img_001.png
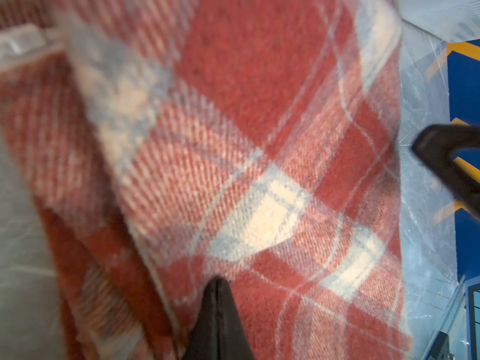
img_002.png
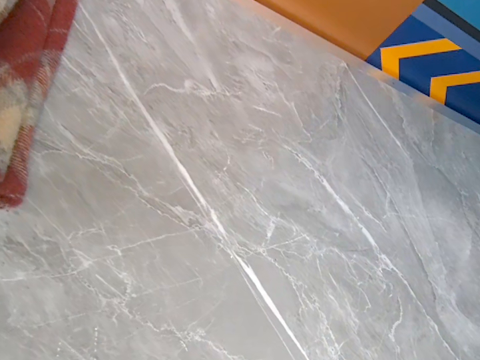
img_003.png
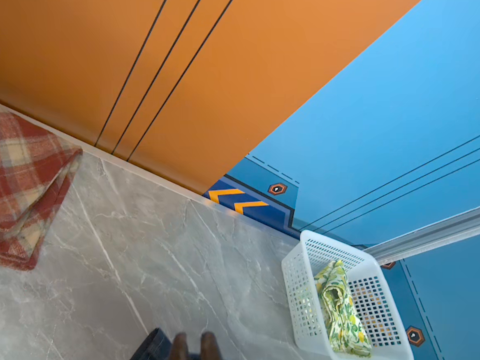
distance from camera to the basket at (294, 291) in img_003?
Looks like 26.3 inches.
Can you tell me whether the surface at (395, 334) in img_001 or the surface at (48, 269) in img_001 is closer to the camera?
The closer one is the surface at (48, 269) in img_001.
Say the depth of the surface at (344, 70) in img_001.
I'd say 3.8 inches.
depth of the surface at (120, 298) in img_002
Around 11.3 inches.
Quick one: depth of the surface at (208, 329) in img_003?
Its depth is about 19.8 inches.
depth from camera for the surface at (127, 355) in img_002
Around 10.8 inches.
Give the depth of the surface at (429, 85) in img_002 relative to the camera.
22.2 inches from the camera.
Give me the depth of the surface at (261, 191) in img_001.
The camera is 3.6 inches from the surface at (261, 191) in img_001.
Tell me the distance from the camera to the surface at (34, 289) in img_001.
The camera is 2.6 inches from the surface at (34, 289) in img_001.
